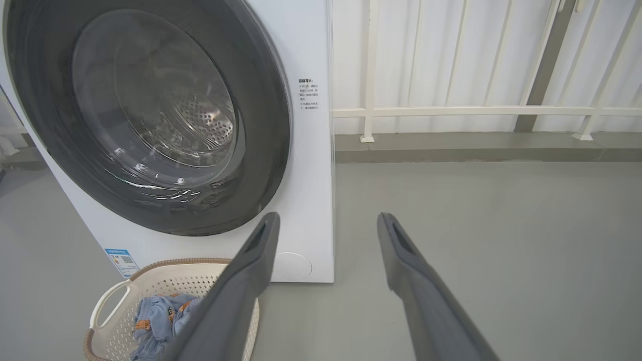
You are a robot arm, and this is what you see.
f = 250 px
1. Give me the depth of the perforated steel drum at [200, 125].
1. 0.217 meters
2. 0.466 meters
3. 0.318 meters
2. 0.466 meters
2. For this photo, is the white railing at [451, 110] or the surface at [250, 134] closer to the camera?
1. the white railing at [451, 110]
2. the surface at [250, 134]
2. the surface at [250, 134]
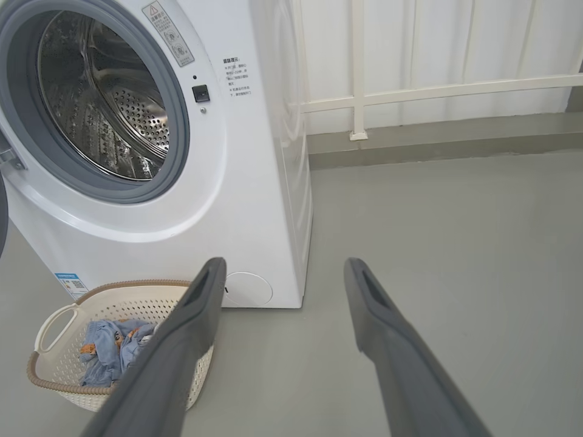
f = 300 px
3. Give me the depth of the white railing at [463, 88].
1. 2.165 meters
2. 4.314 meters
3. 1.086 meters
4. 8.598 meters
3. 1.086 meters
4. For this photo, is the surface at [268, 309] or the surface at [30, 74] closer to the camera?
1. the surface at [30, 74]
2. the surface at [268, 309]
1. the surface at [30, 74]
